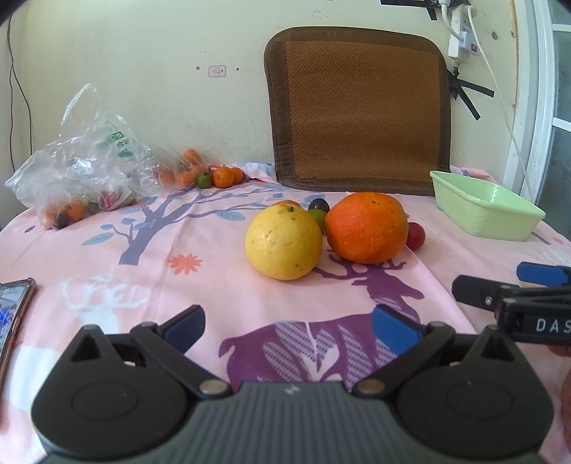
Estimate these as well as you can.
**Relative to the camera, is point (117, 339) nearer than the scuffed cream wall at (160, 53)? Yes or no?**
yes

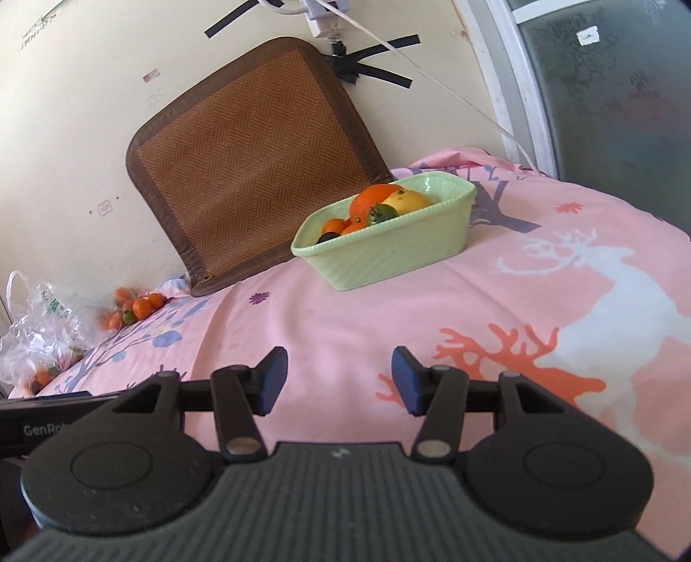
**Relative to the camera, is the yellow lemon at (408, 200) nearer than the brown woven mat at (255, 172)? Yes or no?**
yes

